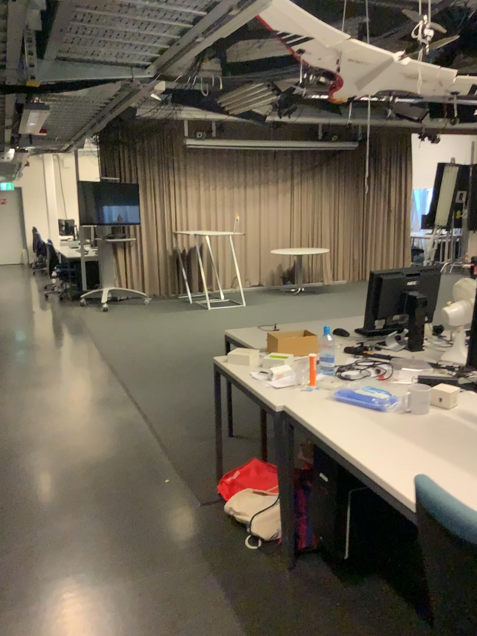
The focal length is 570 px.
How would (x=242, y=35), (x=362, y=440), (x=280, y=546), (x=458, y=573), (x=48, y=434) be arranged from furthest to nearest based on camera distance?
1. (x=48, y=434)
2. (x=280, y=546)
3. (x=242, y=35)
4. (x=362, y=440)
5. (x=458, y=573)

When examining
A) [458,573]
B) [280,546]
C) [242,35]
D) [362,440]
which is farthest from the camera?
[280,546]

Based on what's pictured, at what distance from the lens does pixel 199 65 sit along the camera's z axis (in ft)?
8.10

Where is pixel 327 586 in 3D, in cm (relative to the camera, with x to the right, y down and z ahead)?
(36, 109, 232)

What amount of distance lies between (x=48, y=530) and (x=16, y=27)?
2158 mm

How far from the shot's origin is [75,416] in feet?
13.7

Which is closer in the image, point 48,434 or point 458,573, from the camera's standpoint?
point 458,573

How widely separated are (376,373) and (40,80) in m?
2.04

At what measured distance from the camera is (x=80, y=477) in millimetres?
3241

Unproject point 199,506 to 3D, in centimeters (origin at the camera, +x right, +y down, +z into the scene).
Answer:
(-20, 97, 294)

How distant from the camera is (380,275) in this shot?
3.12 m

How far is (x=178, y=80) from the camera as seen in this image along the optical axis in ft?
8.98

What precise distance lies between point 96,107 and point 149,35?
1766 mm

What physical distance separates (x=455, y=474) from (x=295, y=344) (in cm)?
146

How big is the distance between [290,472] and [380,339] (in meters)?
1.09

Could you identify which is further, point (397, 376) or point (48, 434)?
point (48, 434)

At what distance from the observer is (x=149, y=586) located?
234 cm

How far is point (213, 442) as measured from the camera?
3474mm

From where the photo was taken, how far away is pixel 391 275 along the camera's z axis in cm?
312

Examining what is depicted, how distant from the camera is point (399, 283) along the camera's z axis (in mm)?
3114

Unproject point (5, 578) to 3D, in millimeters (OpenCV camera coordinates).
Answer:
(-972, 1089, 2380)

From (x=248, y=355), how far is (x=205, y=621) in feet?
4.16

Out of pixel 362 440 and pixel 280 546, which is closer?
pixel 362 440
